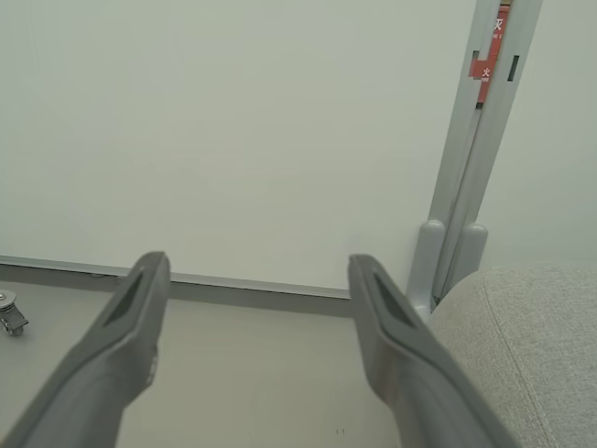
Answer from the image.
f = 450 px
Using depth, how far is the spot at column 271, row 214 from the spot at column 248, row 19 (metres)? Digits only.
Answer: 0.310
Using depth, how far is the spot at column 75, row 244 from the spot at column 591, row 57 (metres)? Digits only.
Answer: 0.884
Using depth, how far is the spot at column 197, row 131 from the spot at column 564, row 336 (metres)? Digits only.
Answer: 0.558
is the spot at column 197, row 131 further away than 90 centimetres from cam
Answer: No
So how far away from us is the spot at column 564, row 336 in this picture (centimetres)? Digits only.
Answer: 36.3
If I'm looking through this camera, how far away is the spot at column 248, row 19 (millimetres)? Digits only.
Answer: 639
